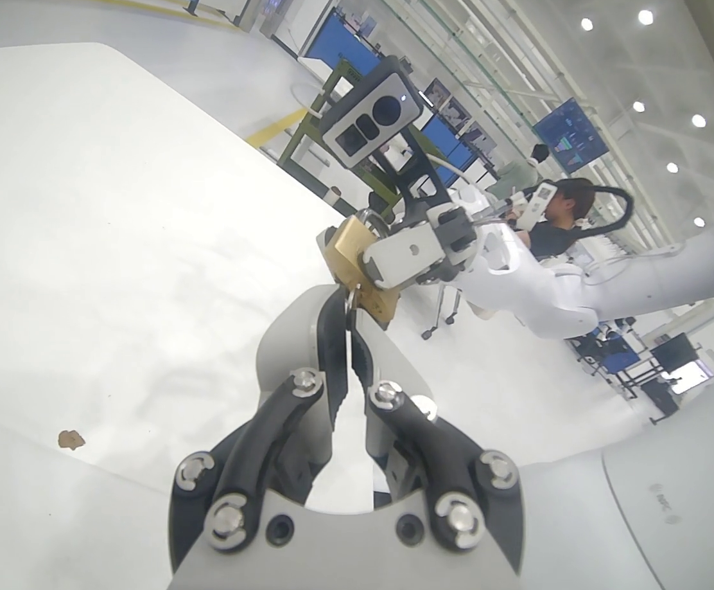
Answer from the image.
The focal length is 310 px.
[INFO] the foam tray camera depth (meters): Not in this picture
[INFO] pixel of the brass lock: 345,254
